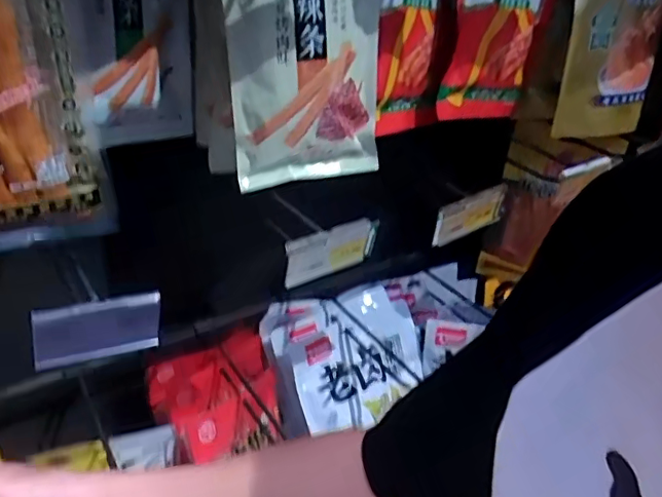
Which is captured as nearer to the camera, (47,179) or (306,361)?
(47,179)

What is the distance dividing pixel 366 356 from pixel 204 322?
0.235 m

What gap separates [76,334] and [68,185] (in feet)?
0.322

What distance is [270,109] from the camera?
50.5 cm

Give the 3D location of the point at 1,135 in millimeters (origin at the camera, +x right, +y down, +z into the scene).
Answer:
(-194, -67, 340)

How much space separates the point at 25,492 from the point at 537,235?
76.6 centimetres

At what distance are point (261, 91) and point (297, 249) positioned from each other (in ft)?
0.465

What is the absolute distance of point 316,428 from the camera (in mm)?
779

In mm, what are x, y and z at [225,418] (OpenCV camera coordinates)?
(-123, 199, 675)

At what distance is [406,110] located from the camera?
63.9cm

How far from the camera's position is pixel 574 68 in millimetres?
682

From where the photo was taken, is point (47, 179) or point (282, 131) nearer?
point (47, 179)

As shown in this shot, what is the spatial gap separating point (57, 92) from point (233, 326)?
0.480 metres

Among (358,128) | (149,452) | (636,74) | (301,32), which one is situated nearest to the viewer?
(301,32)

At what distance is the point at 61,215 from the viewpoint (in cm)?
37.7

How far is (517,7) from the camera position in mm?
653

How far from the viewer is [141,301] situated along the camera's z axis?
0.399m

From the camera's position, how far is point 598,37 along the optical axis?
0.674 meters

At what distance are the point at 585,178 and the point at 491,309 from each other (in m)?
0.324

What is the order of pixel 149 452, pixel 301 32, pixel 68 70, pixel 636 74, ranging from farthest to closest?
pixel 636 74 → pixel 149 452 → pixel 301 32 → pixel 68 70

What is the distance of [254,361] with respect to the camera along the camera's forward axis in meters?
0.808

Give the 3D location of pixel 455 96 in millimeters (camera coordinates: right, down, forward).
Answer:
(142, -173, 655)
